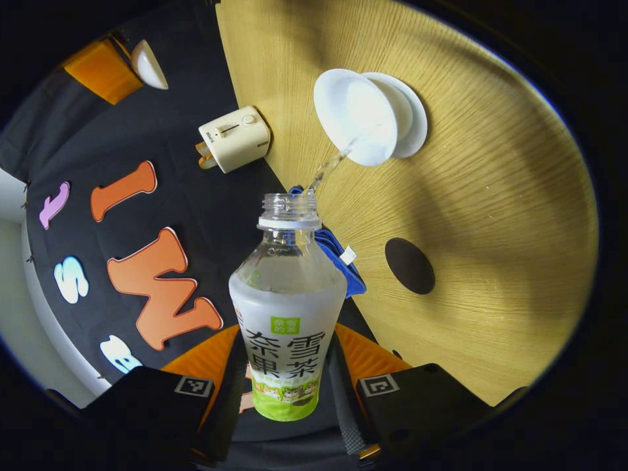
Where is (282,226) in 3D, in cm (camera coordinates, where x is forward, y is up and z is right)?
(8.9, 0.4, -1.3)

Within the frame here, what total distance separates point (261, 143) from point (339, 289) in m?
0.471

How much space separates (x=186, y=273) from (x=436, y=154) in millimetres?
620

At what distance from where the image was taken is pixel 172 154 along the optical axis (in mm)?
534

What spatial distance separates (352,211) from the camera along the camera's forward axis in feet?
1.031

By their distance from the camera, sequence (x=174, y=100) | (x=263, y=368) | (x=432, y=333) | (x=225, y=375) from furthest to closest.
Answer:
1. (x=174, y=100)
2. (x=432, y=333)
3. (x=263, y=368)
4. (x=225, y=375)

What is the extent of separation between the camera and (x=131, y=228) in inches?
18.61

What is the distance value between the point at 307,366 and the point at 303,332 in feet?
0.112

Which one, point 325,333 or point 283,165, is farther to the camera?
point 283,165

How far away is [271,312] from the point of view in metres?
0.077

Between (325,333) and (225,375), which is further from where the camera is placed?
(325,333)

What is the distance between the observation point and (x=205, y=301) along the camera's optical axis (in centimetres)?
50.1

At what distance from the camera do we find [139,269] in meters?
0.461

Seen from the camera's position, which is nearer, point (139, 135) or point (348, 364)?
point (348, 364)

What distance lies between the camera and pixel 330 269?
9.6 centimetres

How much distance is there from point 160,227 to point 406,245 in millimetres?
628

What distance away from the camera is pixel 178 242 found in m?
0.512

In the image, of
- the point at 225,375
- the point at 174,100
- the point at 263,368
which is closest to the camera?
the point at 225,375

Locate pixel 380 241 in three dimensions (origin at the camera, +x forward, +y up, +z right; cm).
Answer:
(29.0, -1.0, 9.6)

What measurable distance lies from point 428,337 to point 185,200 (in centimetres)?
71.9

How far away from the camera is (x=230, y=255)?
549 millimetres

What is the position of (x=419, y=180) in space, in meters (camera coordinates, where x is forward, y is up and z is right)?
(0.164, 0.054, 0.095)

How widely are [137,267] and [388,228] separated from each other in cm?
66.7
